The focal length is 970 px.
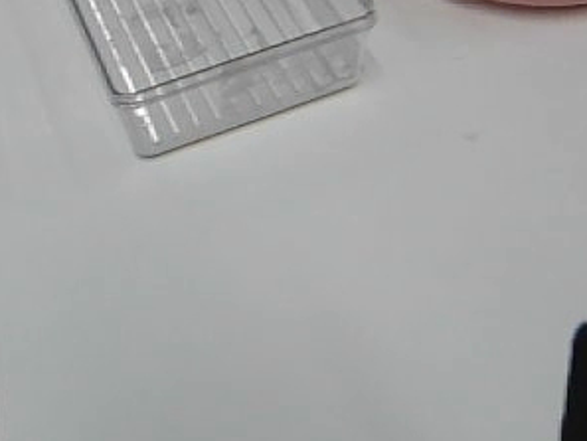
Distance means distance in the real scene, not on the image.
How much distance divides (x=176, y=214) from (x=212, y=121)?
52 millimetres

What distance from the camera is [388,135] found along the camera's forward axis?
47.6 cm

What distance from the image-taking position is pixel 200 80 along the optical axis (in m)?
0.443

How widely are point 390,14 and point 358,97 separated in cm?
6.5

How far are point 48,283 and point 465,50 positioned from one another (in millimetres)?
244

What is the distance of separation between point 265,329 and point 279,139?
10.6 cm

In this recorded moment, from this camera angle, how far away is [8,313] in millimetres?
421

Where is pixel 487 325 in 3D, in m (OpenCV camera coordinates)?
(0.080, 0.043, 0.412)

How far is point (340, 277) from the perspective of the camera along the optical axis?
0.427 m

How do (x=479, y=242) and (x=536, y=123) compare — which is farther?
(x=536, y=123)

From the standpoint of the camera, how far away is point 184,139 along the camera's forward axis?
1.546 ft

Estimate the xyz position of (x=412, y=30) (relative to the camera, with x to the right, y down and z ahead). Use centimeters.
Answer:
(6.4, -10.2, 52.1)

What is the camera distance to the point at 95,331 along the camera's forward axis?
0.415m

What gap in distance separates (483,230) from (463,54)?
0.113 meters

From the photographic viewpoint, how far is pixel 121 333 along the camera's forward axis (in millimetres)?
414

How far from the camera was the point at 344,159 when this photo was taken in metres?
0.468

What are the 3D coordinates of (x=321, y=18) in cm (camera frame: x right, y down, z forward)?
(1.5, -10.9, 51.9)

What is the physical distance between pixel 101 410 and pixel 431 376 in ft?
0.433

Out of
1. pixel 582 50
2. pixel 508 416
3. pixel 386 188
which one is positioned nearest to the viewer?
pixel 508 416

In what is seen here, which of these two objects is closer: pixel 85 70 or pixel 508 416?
pixel 508 416

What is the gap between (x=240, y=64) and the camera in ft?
1.462

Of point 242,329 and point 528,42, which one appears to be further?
point 528,42

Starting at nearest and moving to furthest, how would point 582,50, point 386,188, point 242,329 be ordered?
point 242,329
point 386,188
point 582,50
